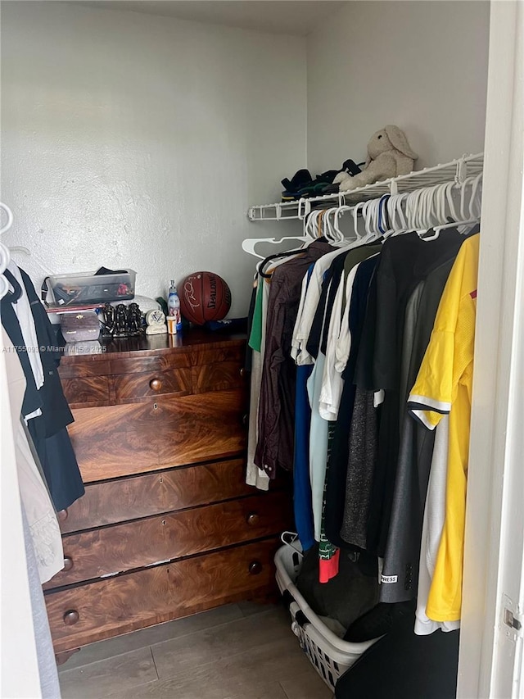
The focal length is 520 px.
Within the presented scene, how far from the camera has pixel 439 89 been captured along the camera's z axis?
167 centimetres

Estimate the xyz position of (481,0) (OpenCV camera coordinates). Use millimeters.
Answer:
(625, -996, 1485)

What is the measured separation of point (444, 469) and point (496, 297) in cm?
40

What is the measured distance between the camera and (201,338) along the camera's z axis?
6.63ft

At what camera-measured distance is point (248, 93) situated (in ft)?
7.81

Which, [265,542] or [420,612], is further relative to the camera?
[265,542]

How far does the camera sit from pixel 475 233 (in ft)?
3.59

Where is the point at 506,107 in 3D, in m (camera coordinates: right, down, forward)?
(0.35, -0.34, 0.74)

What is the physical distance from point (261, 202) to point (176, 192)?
41 cm

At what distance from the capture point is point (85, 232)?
2.21m

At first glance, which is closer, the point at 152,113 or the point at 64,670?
the point at 64,670

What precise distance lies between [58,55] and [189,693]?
7.93ft

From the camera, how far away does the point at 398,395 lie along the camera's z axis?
1.20 m

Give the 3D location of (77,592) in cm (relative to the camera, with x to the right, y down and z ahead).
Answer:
(-64, 85, 182)

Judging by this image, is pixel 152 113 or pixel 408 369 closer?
pixel 408 369

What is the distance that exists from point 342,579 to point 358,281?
42.4 inches

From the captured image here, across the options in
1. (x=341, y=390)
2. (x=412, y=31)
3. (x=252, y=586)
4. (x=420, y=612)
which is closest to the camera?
(x=420, y=612)

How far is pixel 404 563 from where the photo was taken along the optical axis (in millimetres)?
1166

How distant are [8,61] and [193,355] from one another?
1357mm

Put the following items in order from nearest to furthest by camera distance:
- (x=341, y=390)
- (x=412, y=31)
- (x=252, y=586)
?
(x=341, y=390) < (x=412, y=31) < (x=252, y=586)

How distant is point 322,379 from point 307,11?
1683 mm

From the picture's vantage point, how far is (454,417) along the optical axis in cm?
102

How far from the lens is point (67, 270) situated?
2199 millimetres
